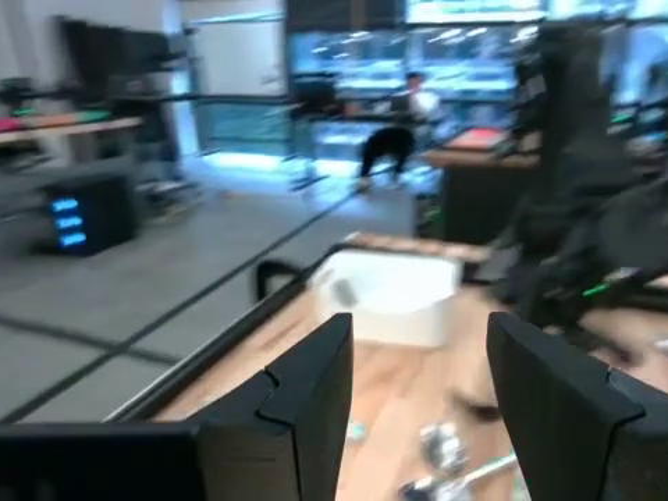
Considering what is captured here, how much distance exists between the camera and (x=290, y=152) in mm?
4982

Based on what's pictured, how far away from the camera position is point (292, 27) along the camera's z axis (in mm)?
4578

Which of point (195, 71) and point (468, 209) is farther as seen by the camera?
point (195, 71)

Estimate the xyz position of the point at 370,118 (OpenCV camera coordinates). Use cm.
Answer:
(34.2, -119.0, 408.5)

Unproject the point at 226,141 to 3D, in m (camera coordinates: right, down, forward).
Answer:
(-1.199, -1.230, 5.241)

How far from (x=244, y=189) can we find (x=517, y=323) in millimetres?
4694

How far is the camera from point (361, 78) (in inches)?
171.62

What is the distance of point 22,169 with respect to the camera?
10.465ft

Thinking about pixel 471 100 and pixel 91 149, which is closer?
pixel 91 149

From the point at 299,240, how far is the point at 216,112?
2595mm

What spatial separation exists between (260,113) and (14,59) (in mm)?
2096

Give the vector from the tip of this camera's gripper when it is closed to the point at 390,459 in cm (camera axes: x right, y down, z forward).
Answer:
(3.3, 18.2, 32.0)

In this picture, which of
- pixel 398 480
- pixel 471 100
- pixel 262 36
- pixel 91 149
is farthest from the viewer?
pixel 262 36

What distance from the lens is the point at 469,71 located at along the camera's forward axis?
13.236 feet

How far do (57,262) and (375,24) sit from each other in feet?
10.899

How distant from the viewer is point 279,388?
6.9 centimetres

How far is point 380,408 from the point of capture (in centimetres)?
49.8

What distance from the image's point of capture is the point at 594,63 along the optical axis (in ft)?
1.641

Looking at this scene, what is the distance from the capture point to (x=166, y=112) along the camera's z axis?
13.493 feet

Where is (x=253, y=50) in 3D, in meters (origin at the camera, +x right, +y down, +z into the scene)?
(-0.824, -2.091, 4.836)

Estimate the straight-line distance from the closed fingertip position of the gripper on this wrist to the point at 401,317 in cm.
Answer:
48.4

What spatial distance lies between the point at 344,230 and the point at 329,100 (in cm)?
143.5

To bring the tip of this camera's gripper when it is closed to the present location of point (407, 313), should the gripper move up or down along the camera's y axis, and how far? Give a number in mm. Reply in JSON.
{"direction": "down", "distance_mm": 62}

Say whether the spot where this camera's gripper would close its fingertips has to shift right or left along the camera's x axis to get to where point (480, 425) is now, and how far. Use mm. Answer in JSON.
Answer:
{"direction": "right", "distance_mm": 134}

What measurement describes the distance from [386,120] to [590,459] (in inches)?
164.85

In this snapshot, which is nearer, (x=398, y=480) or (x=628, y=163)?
(x=398, y=480)

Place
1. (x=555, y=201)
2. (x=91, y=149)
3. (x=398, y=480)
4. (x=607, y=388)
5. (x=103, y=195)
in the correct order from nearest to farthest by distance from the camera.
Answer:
(x=607, y=388)
(x=398, y=480)
(x=555, y=201)
(x=103, y=195)
(x=91, y=149)
